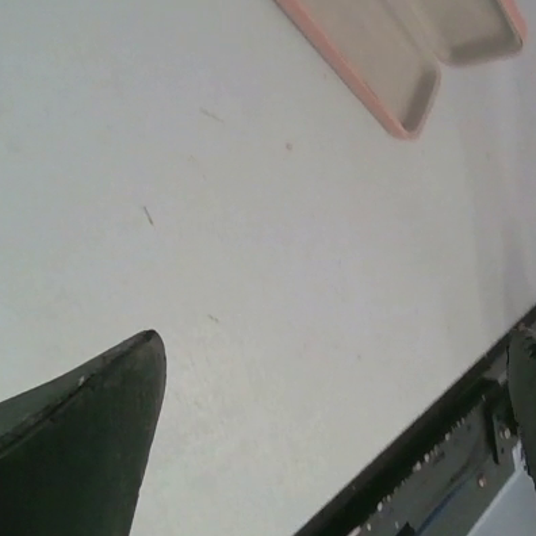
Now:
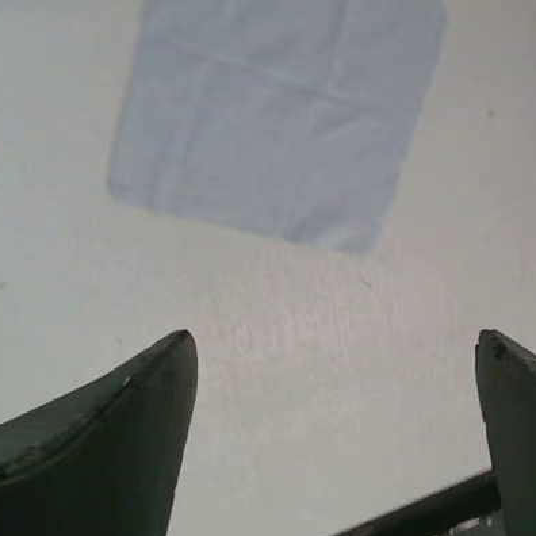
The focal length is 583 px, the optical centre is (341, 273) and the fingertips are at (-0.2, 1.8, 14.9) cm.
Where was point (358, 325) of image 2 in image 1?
[214, 362]
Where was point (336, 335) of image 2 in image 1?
[195, 377]
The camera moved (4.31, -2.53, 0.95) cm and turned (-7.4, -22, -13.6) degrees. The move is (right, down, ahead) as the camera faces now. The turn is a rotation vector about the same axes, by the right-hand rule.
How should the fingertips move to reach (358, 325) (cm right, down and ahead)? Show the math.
In image 1: (214, 362)
Lens distortion: small
With the camera's turn undone = (214, 362) rotated by (7.4, 22, 13.6) degrees = (431, 280)
Parallax in x = 431 - 358 = 73 px
Pixels from centre = 431 - 341 = 90 px
Depth = (focal length * move right - pixels from centre * move ahead) / parallax = (583 * 4.31 - 90 * 0.95) / 73 = (2512.73 - 85.5) / 73 = 2427.23 / 73 = 33.2 cm
Right of the camera = (x - centre x) * depth / focal length = (358 - 341) * 33.2 / 583 = 1.0 cm
Down from the camera = (y - centre y) * depth / focal length = (325 - 273) * 33.2 / 583 = 3.0 cm
Offset = (right, down, depth) - fingertips = (1.0, 3.0, 33.2) - (-0.2, 1.8, 14.9) = (1.2, 1.2, 18.3) cm
Between the fingers? no
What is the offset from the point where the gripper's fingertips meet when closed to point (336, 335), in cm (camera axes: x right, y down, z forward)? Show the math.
In image 1: (195, 377)
Lens distortion: small
With the camera's turn undone = (195, 377) rotated by (7.4, 22, 13.6) degrees = (410, 289)
Parallax in x = 410 - 336 = 74 px
Pixels from centre = 410 - 341 = 69 px
Depth = (focal length * move right - pixels from centre * move ahead) / parallax = (583 * 4.31 - 69 * 0.95) / 74 = (2512.73 - 65.55) / 74 = 2447.18 / 74 = 33.1 cm
Right of the camera = (x - centre x) * depth / focal length = (336 - 341) * 33.1 / 583 = -0.3 cm
Down from the camera = (y - centre y) * depth / focal length = (335 - 273) * 33.1 / 583 = 3.5 cm
Offset = (right, down, depth) - fingertips = (-0.3, 3.5, 33.1) - (-0.2, 1.8, 14.9) = (-0.1, 1.7, 18.2) cm
Between the fingers? no
